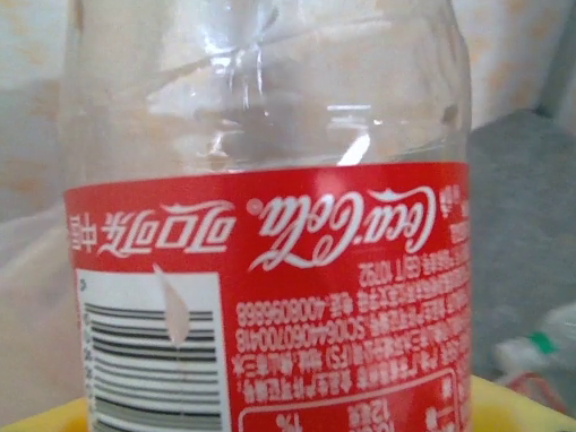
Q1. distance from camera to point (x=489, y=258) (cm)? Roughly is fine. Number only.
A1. 61

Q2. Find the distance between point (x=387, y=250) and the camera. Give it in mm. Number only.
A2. 55

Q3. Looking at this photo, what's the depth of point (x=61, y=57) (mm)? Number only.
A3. 424

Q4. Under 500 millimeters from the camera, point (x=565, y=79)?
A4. nope

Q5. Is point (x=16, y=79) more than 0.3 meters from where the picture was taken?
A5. yep

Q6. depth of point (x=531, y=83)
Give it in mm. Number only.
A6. 803

